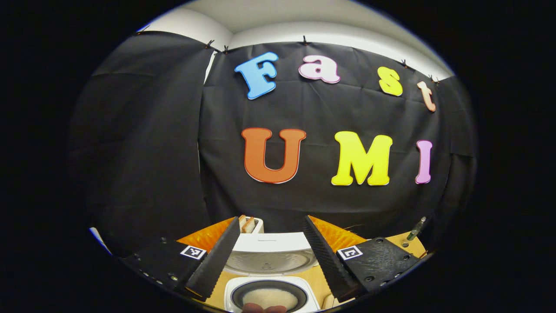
> How far into the scene is the white box near (259, 227), counting from the camera?
Around 0.501 m.
> So is the point at (312, 85) further from the camera than 0.27 m, would you say? Yes or no?
yes
> How far off is the point at (282, 191) from whoever took this picture?
About 0.667 m.
> How far away from the viewer does the point at (220, 127) sit?
Roughly 0.677 m.
